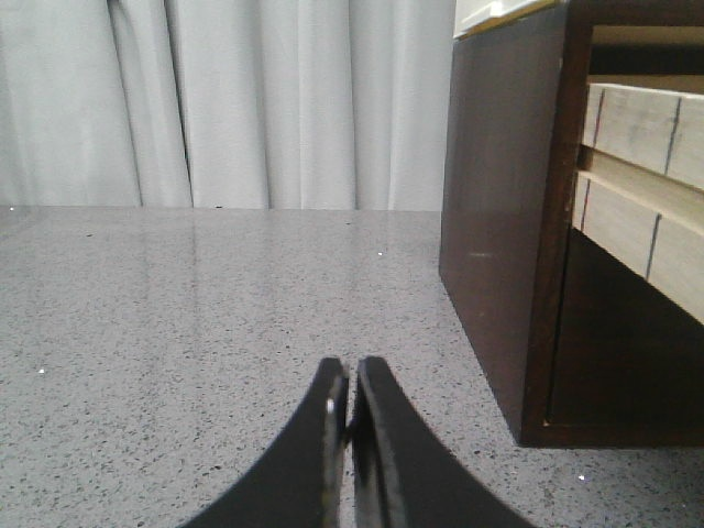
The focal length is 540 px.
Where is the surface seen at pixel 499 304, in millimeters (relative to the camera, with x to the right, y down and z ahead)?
(82, 35, 303)

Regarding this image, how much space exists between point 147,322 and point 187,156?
0.39 meters

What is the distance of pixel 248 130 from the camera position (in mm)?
726

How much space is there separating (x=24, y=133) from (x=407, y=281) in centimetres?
57.8

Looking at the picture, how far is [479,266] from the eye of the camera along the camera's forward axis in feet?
1.16

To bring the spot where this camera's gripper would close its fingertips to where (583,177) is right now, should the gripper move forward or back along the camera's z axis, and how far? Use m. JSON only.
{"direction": "forward", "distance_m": 0.110}

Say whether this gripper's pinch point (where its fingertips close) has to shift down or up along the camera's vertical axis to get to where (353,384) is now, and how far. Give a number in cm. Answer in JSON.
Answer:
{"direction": "down", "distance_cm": 3.7}

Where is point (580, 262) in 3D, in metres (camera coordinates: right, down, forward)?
(0.102, 0.009, 0.244)

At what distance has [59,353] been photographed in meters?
0.37

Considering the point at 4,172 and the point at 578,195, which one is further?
the point at 4,172

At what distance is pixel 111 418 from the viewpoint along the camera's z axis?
0.30 m

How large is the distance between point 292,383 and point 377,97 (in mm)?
490

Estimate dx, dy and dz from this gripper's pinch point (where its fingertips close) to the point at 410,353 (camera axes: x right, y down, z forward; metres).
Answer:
(0.040, 0.042, 0.250)

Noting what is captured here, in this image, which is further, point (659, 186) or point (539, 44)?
point (539, 44)

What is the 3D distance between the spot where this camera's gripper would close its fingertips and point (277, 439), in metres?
0.04

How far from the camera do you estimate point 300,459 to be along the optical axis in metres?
0.07

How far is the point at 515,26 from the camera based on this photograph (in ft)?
0.92

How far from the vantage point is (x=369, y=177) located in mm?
757

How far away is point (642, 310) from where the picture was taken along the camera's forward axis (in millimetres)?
251

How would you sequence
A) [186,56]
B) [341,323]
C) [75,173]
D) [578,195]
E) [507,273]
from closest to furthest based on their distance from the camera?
[578,195]
[507,273]
[341,323]
[186,56]
[75,173]

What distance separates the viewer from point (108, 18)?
700 mm

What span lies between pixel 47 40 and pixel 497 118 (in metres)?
0.64

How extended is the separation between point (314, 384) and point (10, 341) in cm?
37.1

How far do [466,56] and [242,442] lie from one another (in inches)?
11.71

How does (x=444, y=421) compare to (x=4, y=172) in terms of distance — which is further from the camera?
(x=4, y=172)

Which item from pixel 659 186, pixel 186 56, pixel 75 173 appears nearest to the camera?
pixel 659 186

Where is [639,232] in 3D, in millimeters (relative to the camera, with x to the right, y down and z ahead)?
(95, -3, 181)
